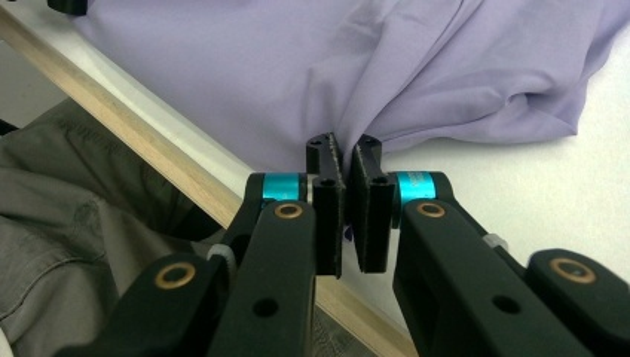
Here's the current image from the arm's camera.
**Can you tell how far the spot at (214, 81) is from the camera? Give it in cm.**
12.2 cm

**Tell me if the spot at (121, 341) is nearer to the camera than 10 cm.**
yes

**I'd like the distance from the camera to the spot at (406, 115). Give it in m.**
0.109 m

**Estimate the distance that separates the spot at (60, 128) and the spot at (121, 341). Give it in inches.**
14.7 in

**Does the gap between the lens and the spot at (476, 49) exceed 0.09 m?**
yes

